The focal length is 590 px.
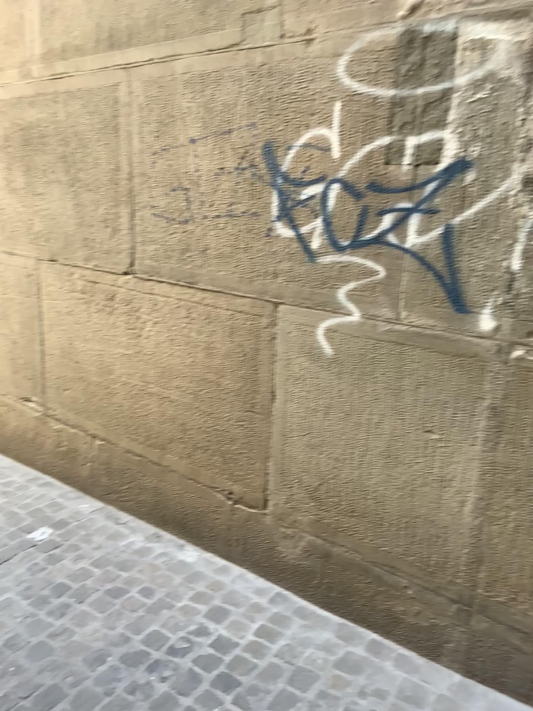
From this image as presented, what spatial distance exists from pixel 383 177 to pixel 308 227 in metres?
0.33

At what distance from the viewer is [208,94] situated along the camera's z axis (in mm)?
2281

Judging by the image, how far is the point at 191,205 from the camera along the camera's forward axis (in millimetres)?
2441

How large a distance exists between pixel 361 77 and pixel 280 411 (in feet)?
3.98

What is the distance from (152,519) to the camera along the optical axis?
296 cm

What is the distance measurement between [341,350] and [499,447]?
2.01ft

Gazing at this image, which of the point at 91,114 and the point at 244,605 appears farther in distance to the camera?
the point at 91,114

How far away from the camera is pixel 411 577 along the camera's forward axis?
207cm

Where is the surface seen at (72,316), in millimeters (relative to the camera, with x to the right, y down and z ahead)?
(-1037, -195, 3137)

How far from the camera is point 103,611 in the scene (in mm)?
2350

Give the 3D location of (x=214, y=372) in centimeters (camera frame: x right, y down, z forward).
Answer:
(-23, 8, 252)

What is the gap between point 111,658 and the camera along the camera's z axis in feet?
6.91

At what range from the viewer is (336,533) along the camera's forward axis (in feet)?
7.38

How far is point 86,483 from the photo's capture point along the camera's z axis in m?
3.32

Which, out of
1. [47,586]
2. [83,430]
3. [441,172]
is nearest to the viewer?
[441,172]

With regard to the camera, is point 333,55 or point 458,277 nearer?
point 458,277

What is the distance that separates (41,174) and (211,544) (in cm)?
206

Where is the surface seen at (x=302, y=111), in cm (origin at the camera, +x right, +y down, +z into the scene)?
(12, -83, 203)

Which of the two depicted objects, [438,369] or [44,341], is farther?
[44,341]

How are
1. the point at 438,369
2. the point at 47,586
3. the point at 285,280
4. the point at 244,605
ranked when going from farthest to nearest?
the point at 47,586 > the point at 244,605 > the point at 285,280 > the point at 438,369

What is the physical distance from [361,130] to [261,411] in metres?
1.12

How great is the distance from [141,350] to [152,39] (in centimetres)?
133

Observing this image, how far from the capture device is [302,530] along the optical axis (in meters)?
2.36
